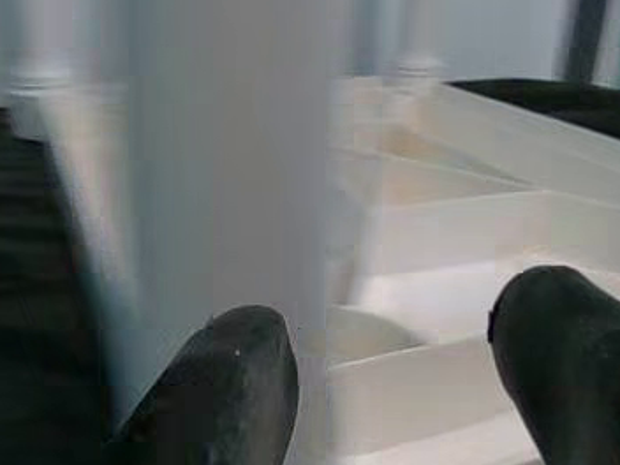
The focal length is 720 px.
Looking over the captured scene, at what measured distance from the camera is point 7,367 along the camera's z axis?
0.924ft

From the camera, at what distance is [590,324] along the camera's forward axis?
79 mm

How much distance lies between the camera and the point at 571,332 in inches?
3.20

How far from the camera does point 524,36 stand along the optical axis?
878 millimetres

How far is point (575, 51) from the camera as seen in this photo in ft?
2.96

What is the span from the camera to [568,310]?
8.5 cm

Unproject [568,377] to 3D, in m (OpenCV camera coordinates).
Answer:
(0.028, 0.016, 0.078)

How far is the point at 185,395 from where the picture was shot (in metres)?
0.07

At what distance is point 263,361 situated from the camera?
0.08m

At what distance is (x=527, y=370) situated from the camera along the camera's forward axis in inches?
3.55
